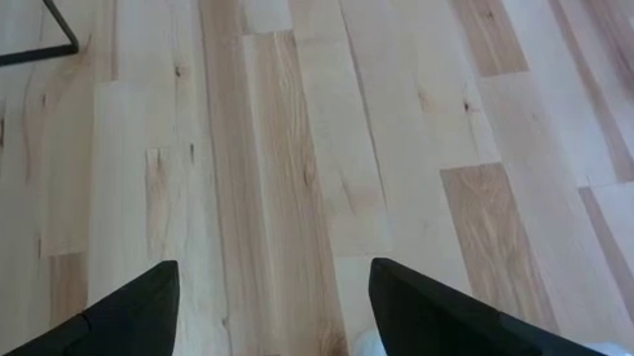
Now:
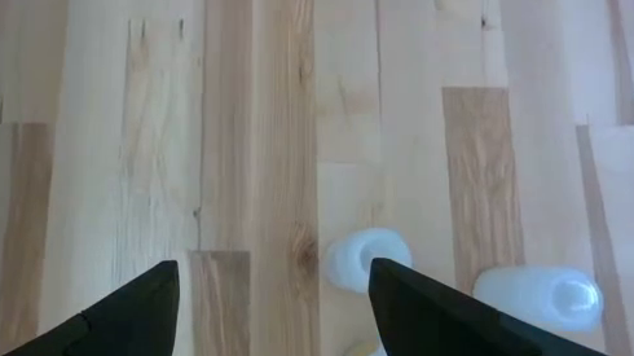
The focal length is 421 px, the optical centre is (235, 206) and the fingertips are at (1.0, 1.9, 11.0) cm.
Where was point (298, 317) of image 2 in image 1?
out of view
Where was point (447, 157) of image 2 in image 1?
[457, 236]
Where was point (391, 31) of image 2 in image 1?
[382, 126]
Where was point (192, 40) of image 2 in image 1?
[202, 160]
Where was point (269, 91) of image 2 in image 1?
[278, 196]
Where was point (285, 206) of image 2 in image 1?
[307, 304]
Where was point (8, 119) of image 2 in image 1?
[46, 253]
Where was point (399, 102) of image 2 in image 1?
[401, 190]
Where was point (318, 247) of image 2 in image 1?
[347, 342]
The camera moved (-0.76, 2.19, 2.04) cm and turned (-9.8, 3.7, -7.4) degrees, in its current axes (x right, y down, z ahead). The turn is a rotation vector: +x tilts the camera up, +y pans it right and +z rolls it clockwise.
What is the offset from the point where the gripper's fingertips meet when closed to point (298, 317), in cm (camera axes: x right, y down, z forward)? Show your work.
In image 1: out of view, so can't triangulate
Depth ≈ 26.3 cm
Right of the camera = (x - centre x) × depth / focal length = (298 - 235) × 26.3 / 421 = 3.9 cm
Down from the camera = (y - centre y) × depth / focal length = (317 - 206) × 26.3 / 421 = 6.9 cm
From the fingertips = (right, down, depth) - fingertips = (3.9, 6.9, 26.3) - (1.0, 1.9, 11.0) = (2.9, 5.0, 15.3) cm
Would the fingertips close on that exact spot? no
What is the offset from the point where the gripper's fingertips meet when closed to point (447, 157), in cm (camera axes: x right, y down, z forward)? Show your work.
In image 1: (457, 236)
Lens distortion: small
With the camera's turn undone = (457, 236) rotated by (9.8, -3.7, 7.4) degrees = (422, 190)
Disparity in y = 190 - 157 = 33 px
Pixels from centre = 190 - 206 = -16 px
Depth = (focal length × move down - pixels from centre × move ahead) / disparity = (421 × 2.19 - (-16) × 2.04) / 33 = (921.99 - (-32.64)) / 33 = 954.63 / 33 = 28.9 cm
Right of the camera = (x - centre x) × depth / focal length = (447 - 235) × 28.9 / 421 = 14.6 cm
Down from the camera = (y - centre y) × depth / focal length = (157 - 206) × 28.9 / 421 = -3.4 cm
From the fingertips = (right, down, depth) - fingertips = (14.6, -3.4, 28.9) - (1.0, 1.9, 11.0) = (13.6, -5.3, 17.9) cm
Would the fingertips close on that exact spot? no
